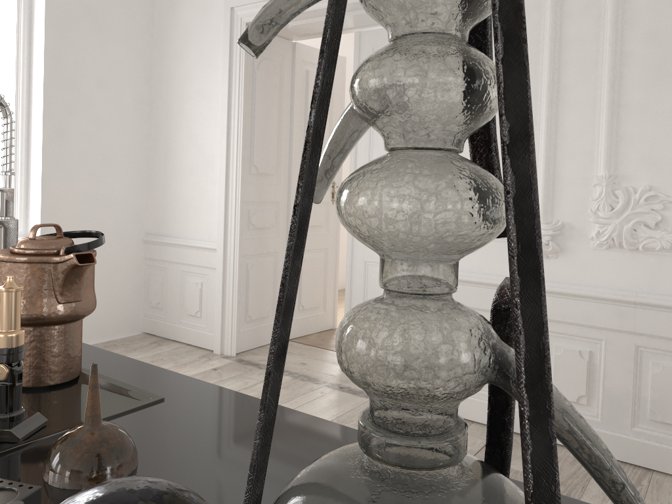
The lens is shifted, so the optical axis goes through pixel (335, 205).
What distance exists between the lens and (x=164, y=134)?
4.67 meters

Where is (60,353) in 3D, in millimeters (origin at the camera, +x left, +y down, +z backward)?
(485, 261, -1023)

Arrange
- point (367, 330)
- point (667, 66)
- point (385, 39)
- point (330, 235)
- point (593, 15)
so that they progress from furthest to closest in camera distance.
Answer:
point (330, 235)
point (385, 39)
point (593, 15)
point (667, 66)
point (367, 330)

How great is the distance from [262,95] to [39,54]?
157 centimetres

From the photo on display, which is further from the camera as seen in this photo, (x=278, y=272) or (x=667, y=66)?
(x=278, y=272)

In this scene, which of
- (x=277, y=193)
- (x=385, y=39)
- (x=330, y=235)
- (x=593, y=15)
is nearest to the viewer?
(x=593, y=15)

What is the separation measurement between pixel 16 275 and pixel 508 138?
3.08 feet

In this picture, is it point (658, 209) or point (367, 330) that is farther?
point (658, 209)

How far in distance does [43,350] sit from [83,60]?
377 cm

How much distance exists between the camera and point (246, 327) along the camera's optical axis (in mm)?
4369

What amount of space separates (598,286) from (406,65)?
2.83m

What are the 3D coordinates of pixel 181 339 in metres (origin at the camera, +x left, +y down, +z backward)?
(1.21, 1.05, -4.52)

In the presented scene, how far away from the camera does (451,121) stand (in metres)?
0.33

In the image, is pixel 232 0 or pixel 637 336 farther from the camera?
pixel 232 0

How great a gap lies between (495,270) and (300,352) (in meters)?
1.86

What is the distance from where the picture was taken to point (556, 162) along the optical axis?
2930mm

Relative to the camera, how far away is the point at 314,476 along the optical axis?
0.37 metres

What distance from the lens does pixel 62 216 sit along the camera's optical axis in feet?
13.8

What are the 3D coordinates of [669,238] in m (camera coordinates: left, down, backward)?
(-1.50, 0.15, -2.61)

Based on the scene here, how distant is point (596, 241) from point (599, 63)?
87cm

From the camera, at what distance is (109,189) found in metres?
4.50

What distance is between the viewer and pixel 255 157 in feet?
14.2

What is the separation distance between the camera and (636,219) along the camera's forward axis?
8.83ft
